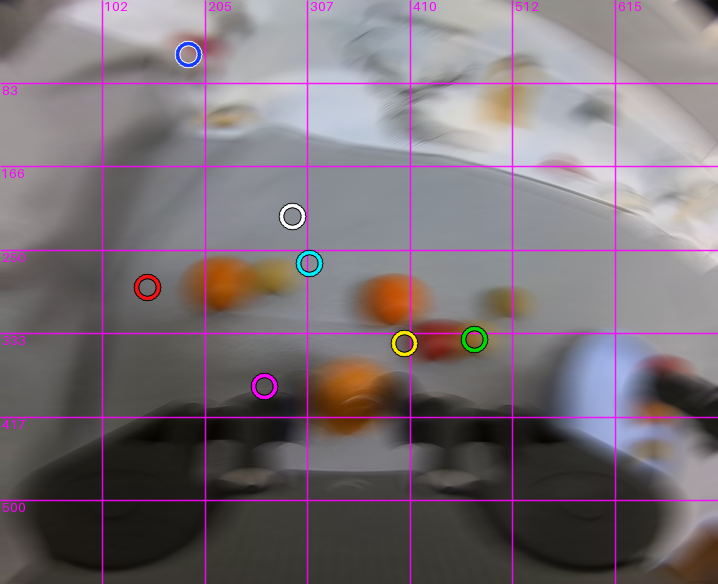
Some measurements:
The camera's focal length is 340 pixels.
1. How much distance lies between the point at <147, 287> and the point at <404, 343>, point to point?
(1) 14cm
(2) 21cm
2
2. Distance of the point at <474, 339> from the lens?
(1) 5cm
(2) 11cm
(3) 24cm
3
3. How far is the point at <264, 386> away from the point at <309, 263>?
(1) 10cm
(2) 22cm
1
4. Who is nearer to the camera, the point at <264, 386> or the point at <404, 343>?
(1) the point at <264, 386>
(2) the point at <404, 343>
1
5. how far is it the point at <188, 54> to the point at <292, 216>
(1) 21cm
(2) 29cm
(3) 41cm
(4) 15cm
1
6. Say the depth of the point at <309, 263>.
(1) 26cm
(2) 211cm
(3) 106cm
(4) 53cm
1
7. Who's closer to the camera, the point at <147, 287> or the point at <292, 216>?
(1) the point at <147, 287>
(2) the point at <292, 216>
1
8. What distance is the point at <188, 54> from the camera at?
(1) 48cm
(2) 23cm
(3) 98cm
2
